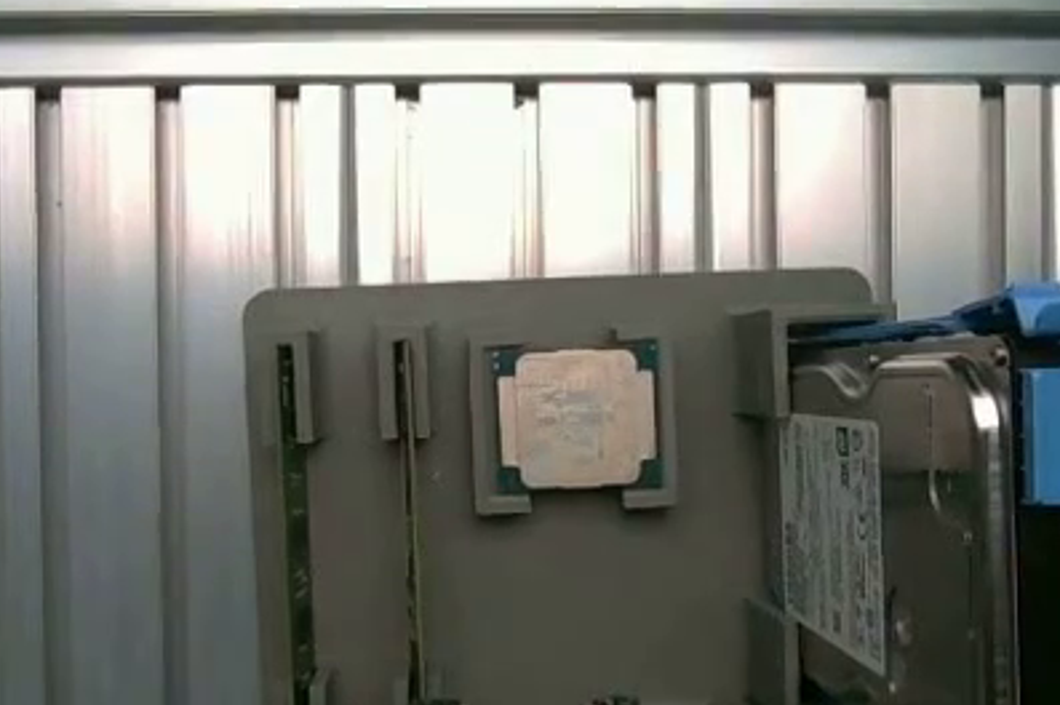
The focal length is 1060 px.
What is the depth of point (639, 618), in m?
0.345
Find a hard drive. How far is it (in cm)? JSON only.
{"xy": [946, 599], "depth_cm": 22.1}
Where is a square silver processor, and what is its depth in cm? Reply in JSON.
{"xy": [572, 404], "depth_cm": 33.0}
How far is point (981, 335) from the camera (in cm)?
21.7
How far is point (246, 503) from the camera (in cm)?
34.7
